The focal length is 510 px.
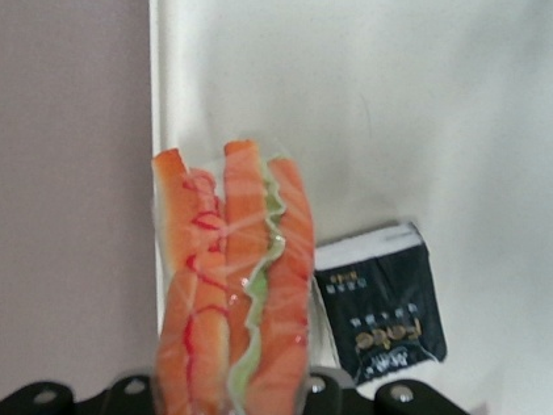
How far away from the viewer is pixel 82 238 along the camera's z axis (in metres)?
0.242

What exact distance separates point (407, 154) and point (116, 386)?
6.73 inches

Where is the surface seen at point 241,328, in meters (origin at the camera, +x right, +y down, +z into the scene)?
(-0.009, 0.030, 0.129)

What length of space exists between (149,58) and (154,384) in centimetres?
14.2

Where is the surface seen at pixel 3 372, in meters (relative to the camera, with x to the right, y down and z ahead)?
(-0.142, 0.085, 0.268)

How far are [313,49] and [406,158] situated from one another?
6.8 cm

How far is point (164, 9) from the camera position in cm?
20.1

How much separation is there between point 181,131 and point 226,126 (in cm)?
2.0

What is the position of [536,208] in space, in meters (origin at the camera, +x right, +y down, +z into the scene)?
(0.132, 0.000, 0.256)

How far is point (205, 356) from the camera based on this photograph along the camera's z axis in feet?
0.408

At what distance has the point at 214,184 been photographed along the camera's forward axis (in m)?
0.172

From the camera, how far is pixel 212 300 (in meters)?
0.135

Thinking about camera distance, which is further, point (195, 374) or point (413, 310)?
point (413, 310)

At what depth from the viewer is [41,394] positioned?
0.108m

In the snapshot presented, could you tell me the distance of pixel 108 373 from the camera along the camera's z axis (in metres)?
0.274

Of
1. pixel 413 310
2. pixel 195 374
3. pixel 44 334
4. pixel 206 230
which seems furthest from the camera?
pixel 44 334

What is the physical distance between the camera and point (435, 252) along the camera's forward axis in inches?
10.26

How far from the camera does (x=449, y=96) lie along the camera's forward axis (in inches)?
8.96

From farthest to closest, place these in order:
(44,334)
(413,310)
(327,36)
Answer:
(44,334) > (413,310) > (327,36)

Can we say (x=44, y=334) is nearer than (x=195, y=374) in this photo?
No

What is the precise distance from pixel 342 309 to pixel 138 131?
0.401 ft

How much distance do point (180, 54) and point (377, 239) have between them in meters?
0.122

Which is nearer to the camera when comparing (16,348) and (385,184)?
(385,184)
